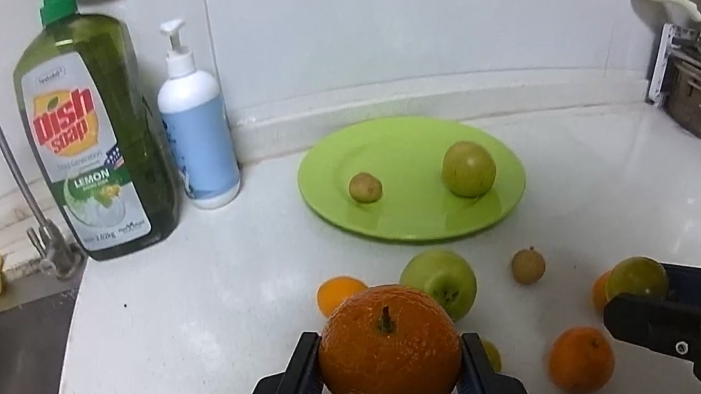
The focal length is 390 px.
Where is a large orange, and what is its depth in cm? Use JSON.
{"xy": [391, 362], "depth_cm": 9.3}
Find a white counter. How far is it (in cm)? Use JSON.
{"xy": [189, 321], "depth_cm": 26.6}
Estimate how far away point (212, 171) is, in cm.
34.3
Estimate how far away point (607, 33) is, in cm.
50.7
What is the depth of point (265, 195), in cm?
38.5
